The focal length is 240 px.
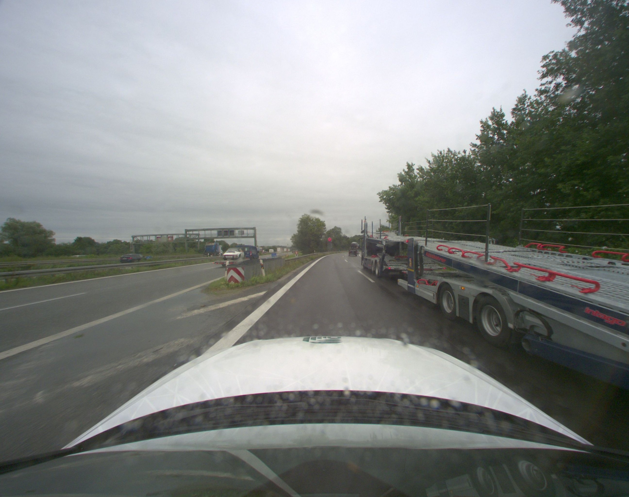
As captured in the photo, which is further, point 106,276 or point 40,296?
point 106,276

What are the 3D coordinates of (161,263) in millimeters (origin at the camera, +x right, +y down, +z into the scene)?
(-14967, 1554, 22374)

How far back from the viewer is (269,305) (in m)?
6.45

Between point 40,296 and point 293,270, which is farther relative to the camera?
point 293,270

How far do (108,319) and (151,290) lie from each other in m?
4.79

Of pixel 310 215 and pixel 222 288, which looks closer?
pixel 222 288

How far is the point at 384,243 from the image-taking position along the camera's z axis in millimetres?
10609

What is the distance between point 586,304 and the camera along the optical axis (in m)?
2.37

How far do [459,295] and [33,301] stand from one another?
41.6 ft

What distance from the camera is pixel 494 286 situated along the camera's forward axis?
4065 millimetres

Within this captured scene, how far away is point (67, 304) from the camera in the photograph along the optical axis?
7.30 meters

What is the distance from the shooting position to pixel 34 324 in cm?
523

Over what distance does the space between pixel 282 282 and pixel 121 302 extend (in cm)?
566

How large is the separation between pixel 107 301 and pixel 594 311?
1090cm

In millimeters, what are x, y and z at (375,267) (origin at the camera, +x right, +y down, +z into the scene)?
(3080, 1065, 12775)

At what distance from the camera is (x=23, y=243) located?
79802 mm

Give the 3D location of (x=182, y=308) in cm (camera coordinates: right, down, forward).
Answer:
(-369, 163, 639)

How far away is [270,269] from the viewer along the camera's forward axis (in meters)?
12.4

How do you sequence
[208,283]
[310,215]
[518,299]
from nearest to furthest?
[518,299] → [208,283] → [310,215]

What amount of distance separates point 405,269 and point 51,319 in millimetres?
10537

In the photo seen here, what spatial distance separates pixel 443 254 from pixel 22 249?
123716 mm

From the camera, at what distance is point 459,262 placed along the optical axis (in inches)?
181

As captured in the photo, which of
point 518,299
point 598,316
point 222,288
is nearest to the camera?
point 598,316
